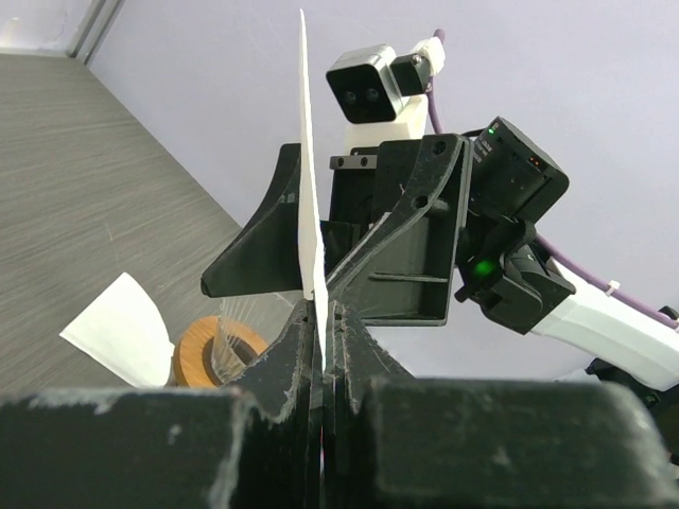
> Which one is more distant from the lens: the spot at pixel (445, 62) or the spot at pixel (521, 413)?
the spot at pixel (445, 62)
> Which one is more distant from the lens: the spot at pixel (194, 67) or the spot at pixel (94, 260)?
the spot at pixel (194, 67)
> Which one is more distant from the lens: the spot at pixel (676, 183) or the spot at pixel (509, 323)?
the spot at pixel (676, 183)
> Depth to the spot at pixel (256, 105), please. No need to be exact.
75 centimetres
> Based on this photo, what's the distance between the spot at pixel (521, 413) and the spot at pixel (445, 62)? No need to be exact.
70 centimetres
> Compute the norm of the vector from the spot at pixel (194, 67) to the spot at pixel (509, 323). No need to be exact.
66 centimetres
